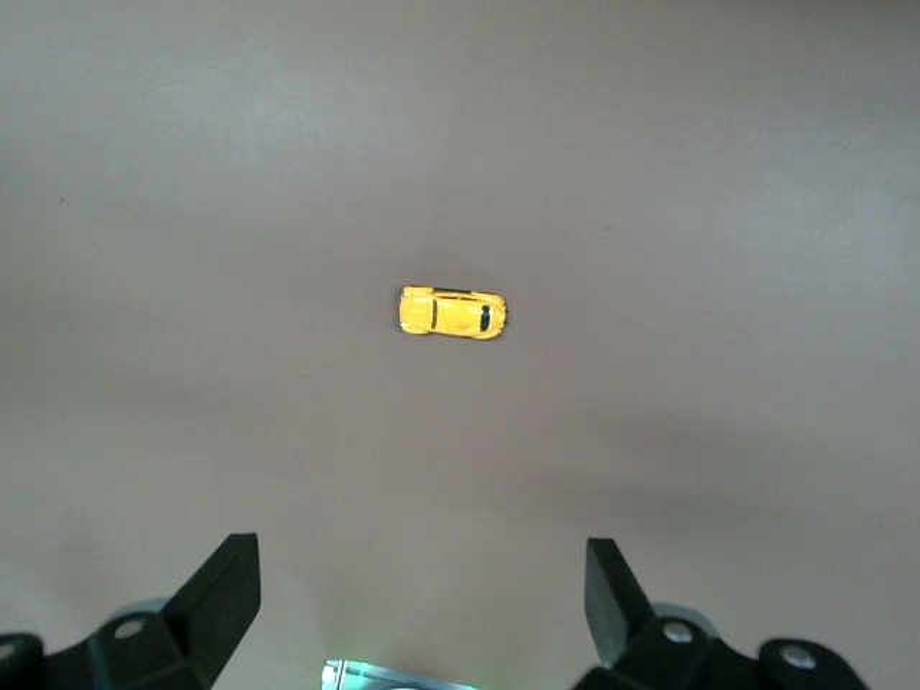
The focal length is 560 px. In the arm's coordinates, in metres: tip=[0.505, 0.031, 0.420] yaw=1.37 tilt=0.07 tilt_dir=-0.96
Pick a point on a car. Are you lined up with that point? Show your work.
Car: at (429, 309)
Where the gripper would land: (468, 337)
Offset right in the picture ≈ -0.038 m
Offset up in the picture ≈ 0.031 m
Picture right, in the arm's axes = (cos(yaw), sin(yaw)) = (cos(1.37), sin(1.37)) = (0.199, 0.980)
Picture up, in the arm's axes = (-sin(yaw), cos(yaw)) = (-0.980, 0.199)
Move = offset right * picture right + offset up * picture up = -0.038 * (0.199, 0.980) + 0.031 * (-0.980, 0.199) = (-0.038, -0.031) m
Target = tip + move = (0.505, 0.031) + (-0.038, -0.031) = (0.467, 0.000) m
Length of the move = sqrt((-0.038)^2 + (-0.031)^2) = 0.049 m
Lined up (within 0.02 m)? 0.049 >= 0.02, so no
